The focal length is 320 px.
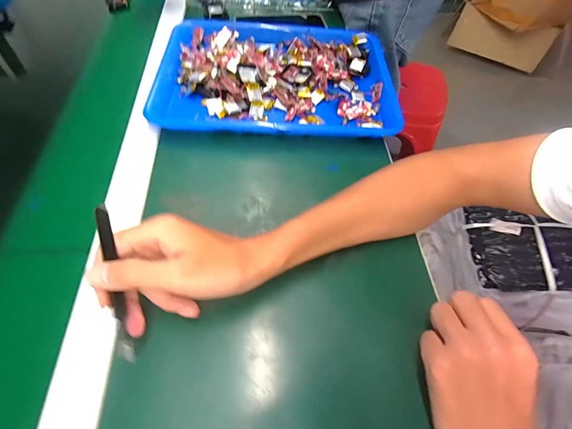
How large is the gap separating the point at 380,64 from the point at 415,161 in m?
0.226

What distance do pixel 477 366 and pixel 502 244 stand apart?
562 millimetres

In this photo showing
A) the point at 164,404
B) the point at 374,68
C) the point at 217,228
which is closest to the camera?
the point at 164,404

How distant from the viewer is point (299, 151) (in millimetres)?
411

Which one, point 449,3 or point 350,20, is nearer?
point 350,20

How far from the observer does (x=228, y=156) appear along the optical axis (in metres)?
0.407

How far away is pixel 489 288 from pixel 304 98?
1.761 ft

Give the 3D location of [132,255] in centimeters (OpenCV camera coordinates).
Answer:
(-12.1, 3.3, 25.2)

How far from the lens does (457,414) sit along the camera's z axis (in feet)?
0.740

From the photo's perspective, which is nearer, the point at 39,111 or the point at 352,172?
the point at 352,172

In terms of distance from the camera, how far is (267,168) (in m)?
0.396

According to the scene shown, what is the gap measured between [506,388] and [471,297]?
69 millimetres

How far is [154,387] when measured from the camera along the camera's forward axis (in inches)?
10.54

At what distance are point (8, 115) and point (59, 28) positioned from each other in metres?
0.833

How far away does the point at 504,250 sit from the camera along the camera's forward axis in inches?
26.77

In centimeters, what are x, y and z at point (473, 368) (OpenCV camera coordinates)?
(13.4, 11.1, 23.0)

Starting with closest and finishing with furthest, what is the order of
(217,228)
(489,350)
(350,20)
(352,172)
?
(489,350)
(217,228)
(352,172)
(350,20)

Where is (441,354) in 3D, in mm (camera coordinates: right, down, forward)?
(117, 106, 241)

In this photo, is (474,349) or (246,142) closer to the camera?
(474,349)

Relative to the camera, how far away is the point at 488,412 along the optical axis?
0.730 feet

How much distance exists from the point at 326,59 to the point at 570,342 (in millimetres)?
845

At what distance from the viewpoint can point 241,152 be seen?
1.346 feet

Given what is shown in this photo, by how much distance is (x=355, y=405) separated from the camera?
26.4 cm
